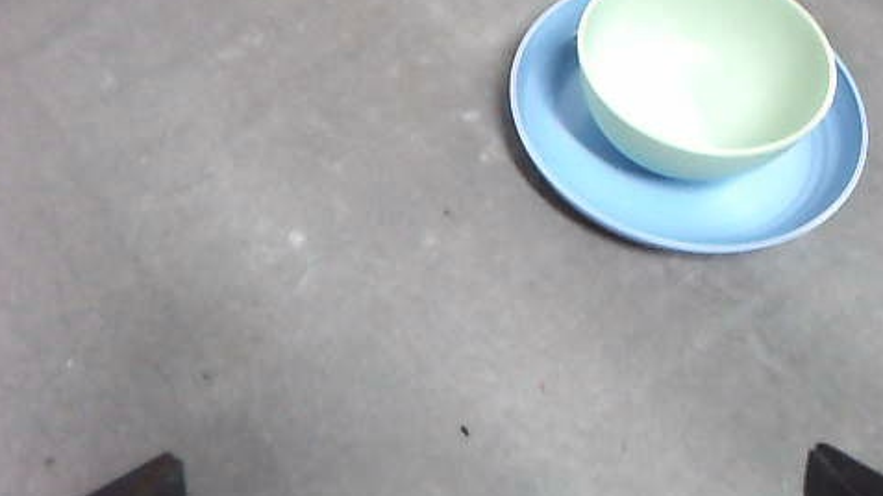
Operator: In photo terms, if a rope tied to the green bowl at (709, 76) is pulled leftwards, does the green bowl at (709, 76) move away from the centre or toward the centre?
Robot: toward the centre
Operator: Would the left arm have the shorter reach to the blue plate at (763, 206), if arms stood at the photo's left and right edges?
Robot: no
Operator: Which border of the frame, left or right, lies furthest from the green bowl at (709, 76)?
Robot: left
